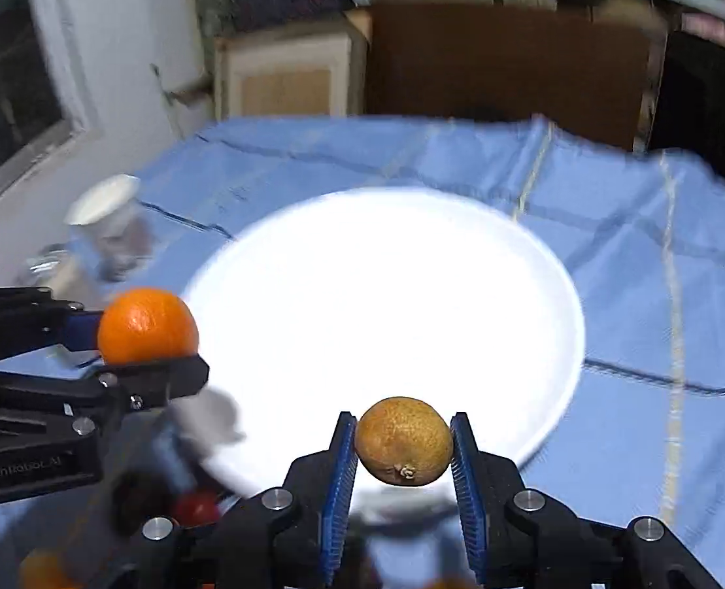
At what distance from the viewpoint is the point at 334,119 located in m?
0.55

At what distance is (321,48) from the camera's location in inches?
44.37

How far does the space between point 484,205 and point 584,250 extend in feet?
0.34

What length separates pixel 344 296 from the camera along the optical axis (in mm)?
288

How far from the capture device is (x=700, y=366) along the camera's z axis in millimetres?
203

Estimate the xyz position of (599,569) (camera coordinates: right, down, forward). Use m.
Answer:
(0.042, 0.050, 0.051)

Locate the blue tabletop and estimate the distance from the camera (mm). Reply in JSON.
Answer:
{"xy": [697, 302], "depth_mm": 240}

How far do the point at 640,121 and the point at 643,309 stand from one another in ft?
3.18

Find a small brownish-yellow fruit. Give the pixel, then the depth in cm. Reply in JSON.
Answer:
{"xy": [404, 449], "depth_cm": 10.9}

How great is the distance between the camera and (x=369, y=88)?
46.63 inches

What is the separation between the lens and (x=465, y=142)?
451mm

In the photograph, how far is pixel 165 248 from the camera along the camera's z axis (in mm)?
381

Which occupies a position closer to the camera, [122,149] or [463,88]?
[463,88]

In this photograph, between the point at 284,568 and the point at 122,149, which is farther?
the point at 122,149

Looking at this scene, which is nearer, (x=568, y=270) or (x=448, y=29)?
(x=568, y=270)

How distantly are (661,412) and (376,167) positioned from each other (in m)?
0.37

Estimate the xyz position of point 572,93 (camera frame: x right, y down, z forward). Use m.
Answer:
(0.566, -0.579, 0.914)

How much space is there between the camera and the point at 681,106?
0.71 meters

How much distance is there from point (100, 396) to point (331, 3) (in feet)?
4.81
